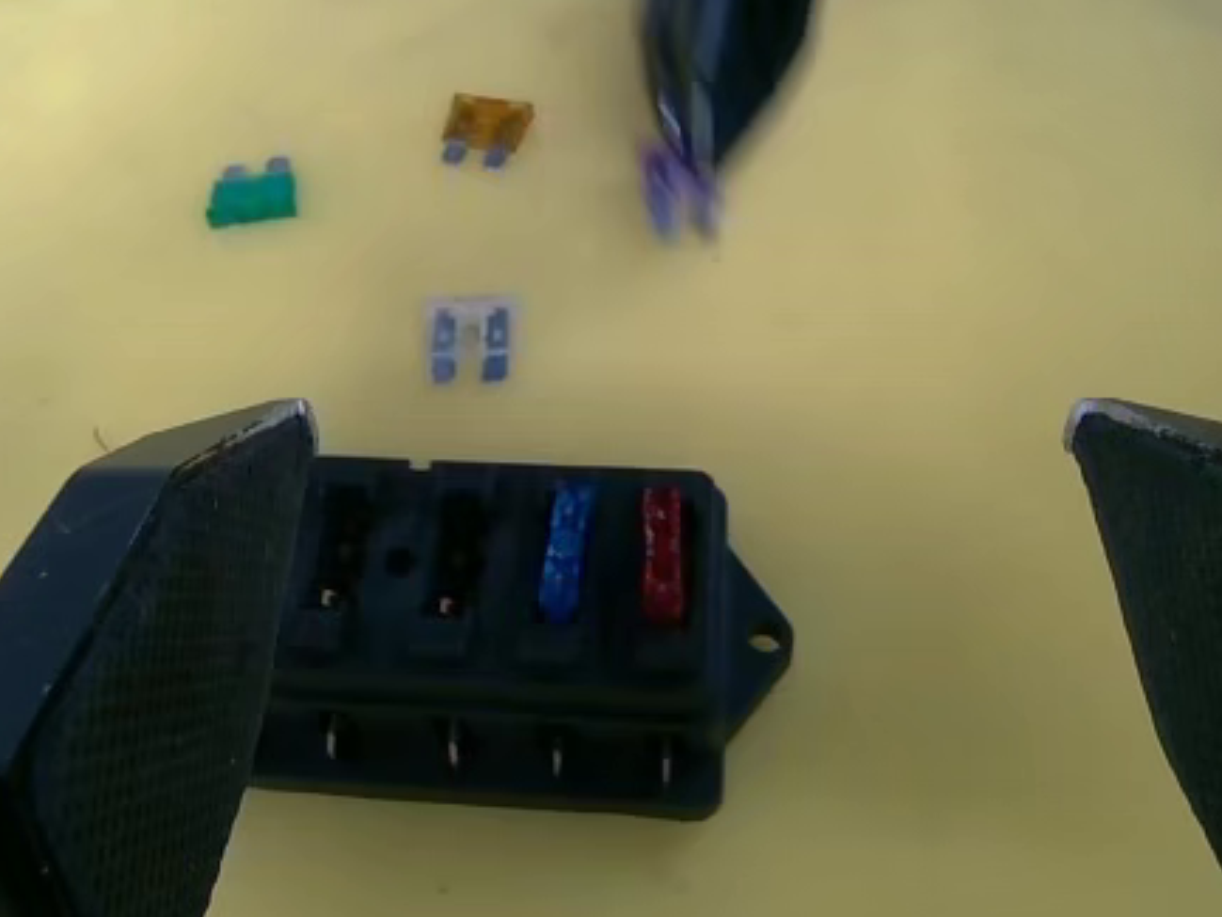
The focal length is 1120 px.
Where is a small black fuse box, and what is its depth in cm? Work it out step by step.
Location: (548, 636)
Endpoints: (516, 803), (540, 465)
Size in the image = sqrt((540 - 516)**2 + (803 - 465)**2) = 339 px
Actual size ~ 4.8 cm
Depth = focal length * actual size / size in the image = 1120 * 4.8 / 339 = 15.9 cm
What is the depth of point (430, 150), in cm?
25.2
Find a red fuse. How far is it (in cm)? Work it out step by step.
Location: (661, 506)
Endpoints: (663, 489), (663, 624)
Size in the image = 624 - 489 = 135 px
Actual size ~ 1.9 cm
Depth = focal length * actual size / size in the image = 1120 * 1.9 / 135 = 15.8 cm
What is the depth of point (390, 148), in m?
0.255
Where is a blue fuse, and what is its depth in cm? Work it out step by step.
Location: (563, 571)
Endpoints: (555, 622), (573, 485)
Size in the image = sqrt((573 - 555)**2 + (622 - 485)**2) = 138 px
Actual size ~ 2.0 cm
Depth = focal length * actual size / size in the image = 1120 * 2.0 / 138 = 16.2 cm
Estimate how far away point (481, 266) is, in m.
0.230
